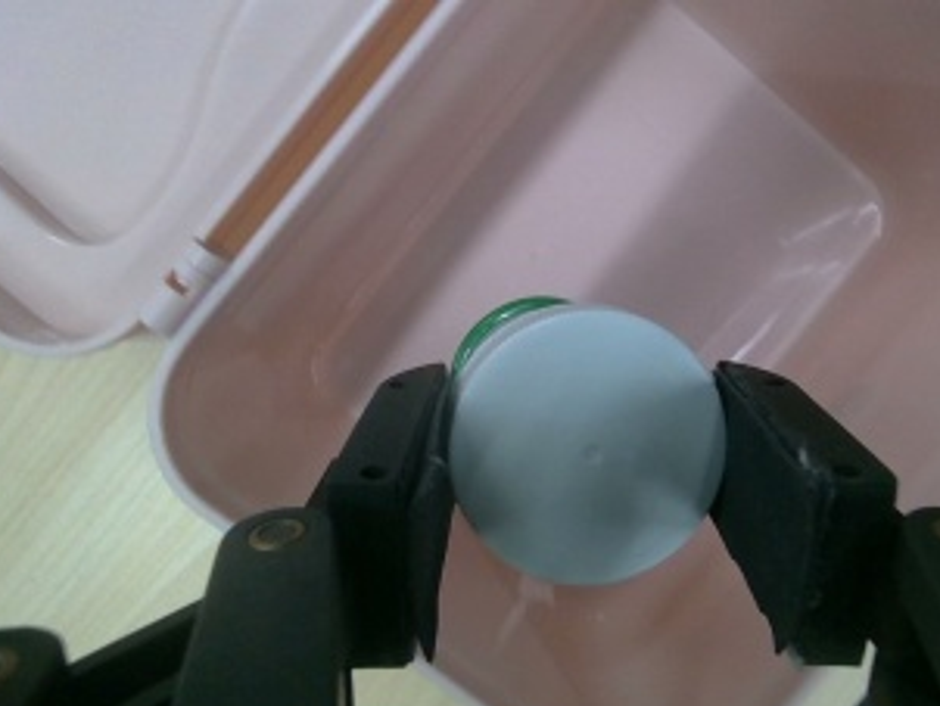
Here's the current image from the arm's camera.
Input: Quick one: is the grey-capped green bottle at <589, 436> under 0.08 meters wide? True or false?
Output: True
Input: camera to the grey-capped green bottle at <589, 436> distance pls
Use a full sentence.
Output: The grey-capped green bottle at <589, 436> has a depth from the camera of 0.094 meters.
